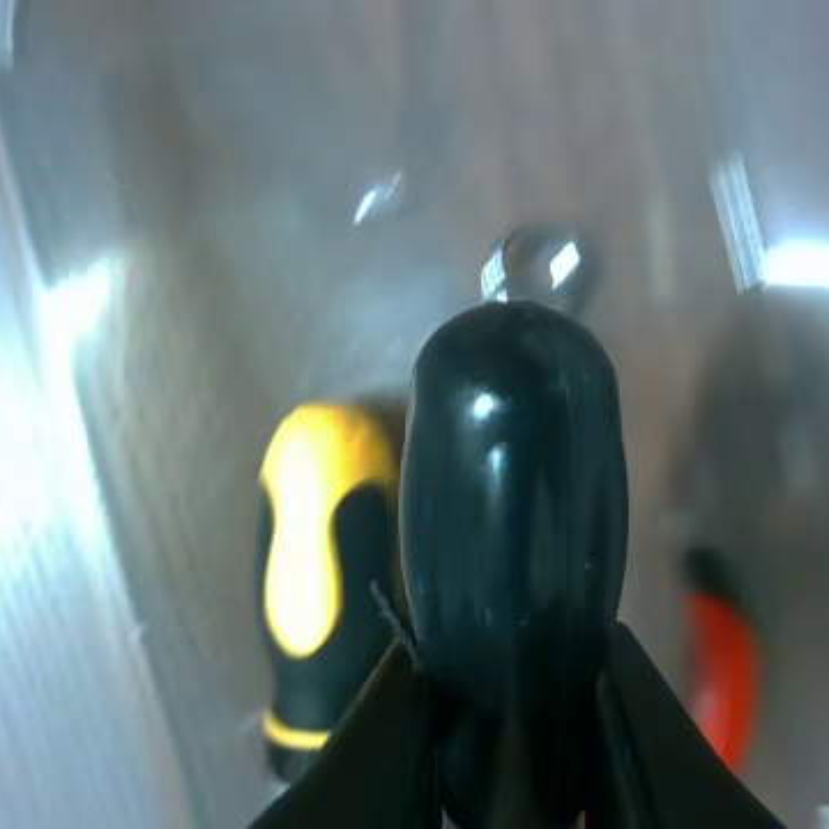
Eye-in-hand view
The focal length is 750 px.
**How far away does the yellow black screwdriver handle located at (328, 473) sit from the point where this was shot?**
15 cm

